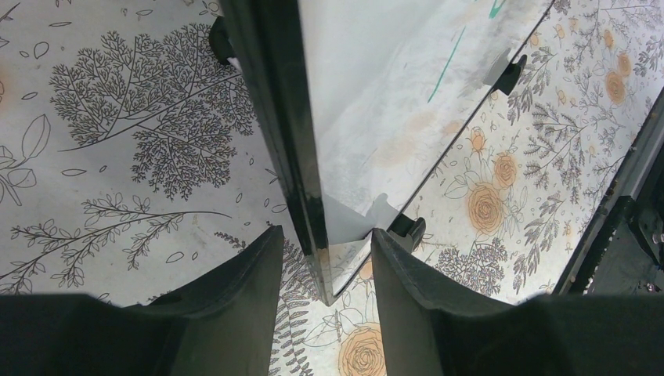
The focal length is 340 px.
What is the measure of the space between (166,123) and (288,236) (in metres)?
0.088

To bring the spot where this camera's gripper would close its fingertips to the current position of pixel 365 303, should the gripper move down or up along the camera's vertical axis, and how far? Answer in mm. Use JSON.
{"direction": "down", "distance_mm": 52}

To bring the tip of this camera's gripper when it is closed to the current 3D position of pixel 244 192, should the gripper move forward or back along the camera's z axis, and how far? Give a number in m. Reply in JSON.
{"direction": "forward", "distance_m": 0.035}

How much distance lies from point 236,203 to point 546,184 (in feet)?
0.902

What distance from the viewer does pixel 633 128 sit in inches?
15.19

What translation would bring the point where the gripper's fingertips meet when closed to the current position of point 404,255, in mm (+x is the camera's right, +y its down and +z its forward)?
(25, 2, -40)

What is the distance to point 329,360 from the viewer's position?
7.75 inches

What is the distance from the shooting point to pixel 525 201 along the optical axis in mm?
288

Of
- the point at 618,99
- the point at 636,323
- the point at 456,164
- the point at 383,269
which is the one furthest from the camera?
the point at 618,99

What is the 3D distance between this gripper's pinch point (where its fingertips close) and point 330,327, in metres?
0.079

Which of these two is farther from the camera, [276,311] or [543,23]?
[543,23]

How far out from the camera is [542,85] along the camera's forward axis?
12.41 inches

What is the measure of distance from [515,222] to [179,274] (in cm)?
25.6

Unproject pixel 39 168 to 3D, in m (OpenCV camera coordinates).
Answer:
(-0.129, -0.010, 0.146)

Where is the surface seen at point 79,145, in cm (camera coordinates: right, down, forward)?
(-11.7, -2.1, 15.3)

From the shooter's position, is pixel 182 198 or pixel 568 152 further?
pixel 568 152

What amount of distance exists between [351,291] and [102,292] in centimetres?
13.0

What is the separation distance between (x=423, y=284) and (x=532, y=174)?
0.264 m

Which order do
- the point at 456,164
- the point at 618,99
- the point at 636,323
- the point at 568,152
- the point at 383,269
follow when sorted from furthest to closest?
the point at 618,99 > the point at 568,152 > the point at 456,164 > the point at 383,269 > the point at 636,323

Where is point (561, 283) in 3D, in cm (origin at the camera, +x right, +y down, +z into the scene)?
(20.6, 8.3, 30.1)

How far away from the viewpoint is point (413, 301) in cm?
7.5

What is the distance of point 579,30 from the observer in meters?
0.353

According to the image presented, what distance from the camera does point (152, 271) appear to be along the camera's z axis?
0.161 meters

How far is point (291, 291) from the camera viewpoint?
19.1 centimetres

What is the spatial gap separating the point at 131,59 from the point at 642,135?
52.1 cm

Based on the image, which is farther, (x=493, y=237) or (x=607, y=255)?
(x=607, y=255)

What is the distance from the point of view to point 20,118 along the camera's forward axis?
0.145 meters
